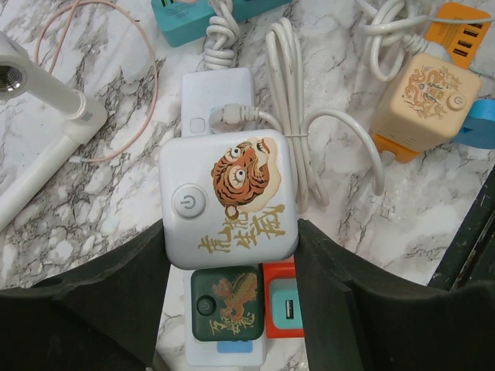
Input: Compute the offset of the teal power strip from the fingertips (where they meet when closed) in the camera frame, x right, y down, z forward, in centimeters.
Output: [-6.8, -20.3, 18.4]
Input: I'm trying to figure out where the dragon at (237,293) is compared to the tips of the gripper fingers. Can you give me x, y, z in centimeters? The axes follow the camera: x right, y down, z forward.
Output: [-0.3, 6.1, 8.3]
